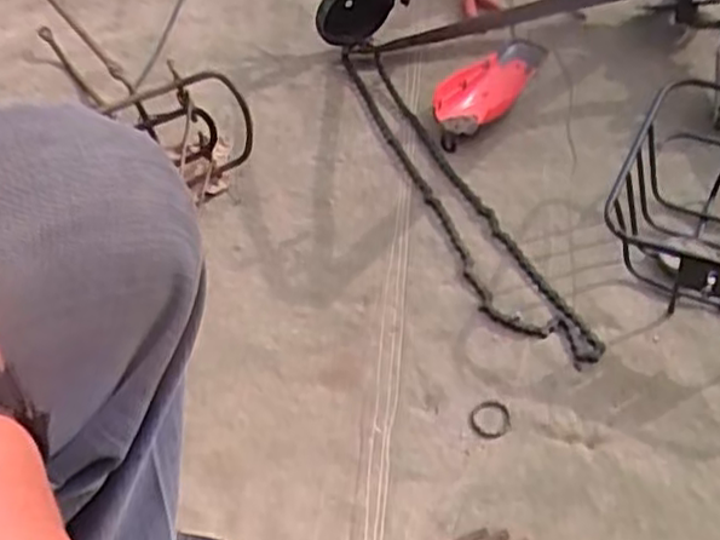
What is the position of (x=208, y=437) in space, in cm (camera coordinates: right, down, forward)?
(-14.1, 15.7, 77.3)

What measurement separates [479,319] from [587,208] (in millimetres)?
167

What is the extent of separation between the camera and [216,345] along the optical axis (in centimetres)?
83.1

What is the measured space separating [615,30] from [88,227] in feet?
2.80

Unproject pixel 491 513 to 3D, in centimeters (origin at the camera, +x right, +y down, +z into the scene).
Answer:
(11.0, 20.3, 68.6)

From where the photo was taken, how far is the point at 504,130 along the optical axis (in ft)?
3.01

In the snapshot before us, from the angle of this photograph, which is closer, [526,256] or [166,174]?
[166,174]

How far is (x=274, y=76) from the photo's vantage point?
3.541 feet

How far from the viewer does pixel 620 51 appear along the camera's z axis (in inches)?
39.07

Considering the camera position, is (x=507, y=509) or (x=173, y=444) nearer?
(x=173, y=444)

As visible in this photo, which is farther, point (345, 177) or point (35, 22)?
point (35, 22)

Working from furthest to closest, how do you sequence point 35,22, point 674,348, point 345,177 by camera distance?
point 35,22 → point 345,177 → point 674,348

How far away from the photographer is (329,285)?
34.08 inches

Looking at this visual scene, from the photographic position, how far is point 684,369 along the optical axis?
740 millimetres

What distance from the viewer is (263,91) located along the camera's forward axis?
106.3 centimetres

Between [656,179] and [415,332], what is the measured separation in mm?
289

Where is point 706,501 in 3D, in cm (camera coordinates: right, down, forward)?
(28.4, 19.0, 67.2)

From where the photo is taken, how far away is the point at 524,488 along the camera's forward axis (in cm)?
69.2

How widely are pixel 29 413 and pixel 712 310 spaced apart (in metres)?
0.69

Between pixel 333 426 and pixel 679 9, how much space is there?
25.33 inches

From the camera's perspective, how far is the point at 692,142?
2.708 feet

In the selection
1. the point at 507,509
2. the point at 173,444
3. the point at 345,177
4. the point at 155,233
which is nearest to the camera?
the point at 155,233

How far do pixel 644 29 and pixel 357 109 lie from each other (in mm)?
365
